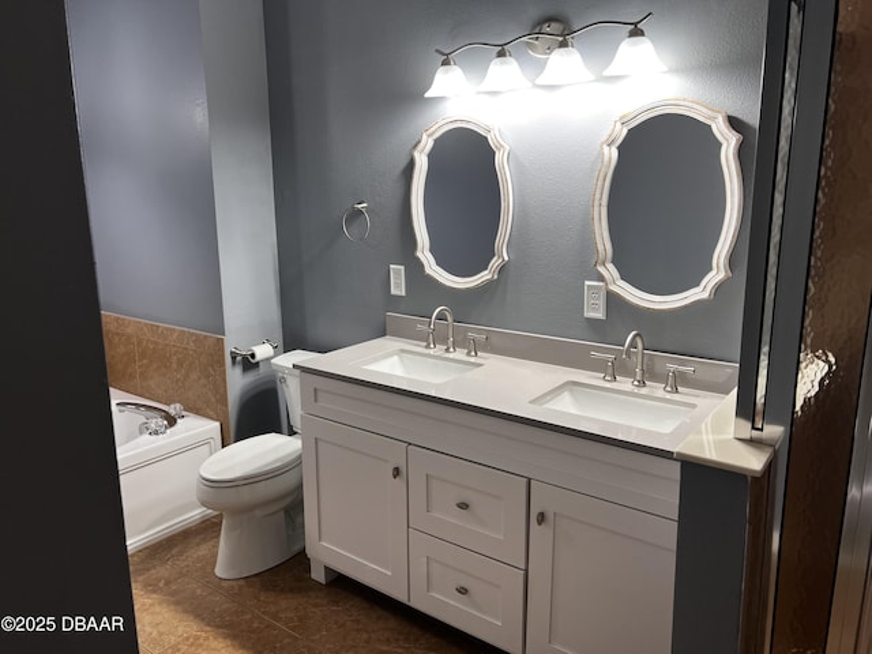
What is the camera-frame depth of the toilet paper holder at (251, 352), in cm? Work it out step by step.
Opposite edges: (230, 357), (278, 345)
True size across the view ≈ 22.2 cm
Size in pixels = √((278 - 230)² + (357 - 345)²) = 49 px
Focal length ≈ 670 px
Depth = focal length × true size / size in pixels = 670 × 22.2 / 49 = 303.6 cm
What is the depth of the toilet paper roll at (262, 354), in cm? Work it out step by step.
Opposite edges: (248, 356), (275, 348)
True size across the view ≈ 12.7 cm
Size in pixels = √((275 - 248)² + (356 - 348)²) = 28 px
Depth = focal length × true size / size in pixels = 670 × 12.7 / 28 = 303.9 cm
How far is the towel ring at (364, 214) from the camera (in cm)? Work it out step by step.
Opposite edges: (356, 202), (356, 241)
True size across the view ≈ 16.4 cm
Size in pixels = 241 - 202 = 39 px
Depth = focal length × true size / size in pixels = 670 × 16.4 / 39 = 281.7 cm
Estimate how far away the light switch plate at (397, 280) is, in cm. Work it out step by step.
Opposite edges: (396, 264), (398, 296)
True size across the view ≈ 13.2 cm
Size in pixels = √((398 - 396)² + (296 - 264)²) = 32 px
Depth = focal length × true size / size in pixels = 670 × 13.2 / 32 = 276.4 cm
